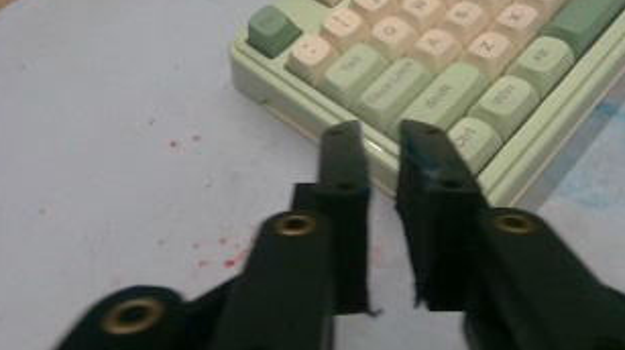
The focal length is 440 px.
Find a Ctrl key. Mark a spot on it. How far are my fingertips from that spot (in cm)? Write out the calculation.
Where the fingertips would meet: at (376, 168), depth ≈ 10.8 cm
Ctrl key: at (475, 137), depth ≈ 15.2 cm
Forward = object depth − fingertip depth = 15.2 − 10.8 = 4.4 cm
Right of the fingertips ≈ 3.6 cm
Down from the fingertips ≈ -1.3 cm
Distance = √(forward² + right² + down²) = √(4.4² + 3.6² + (-1.3)²) = 5.8 cm
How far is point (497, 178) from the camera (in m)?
0.151
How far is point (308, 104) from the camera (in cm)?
18.1
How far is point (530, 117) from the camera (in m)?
0.159
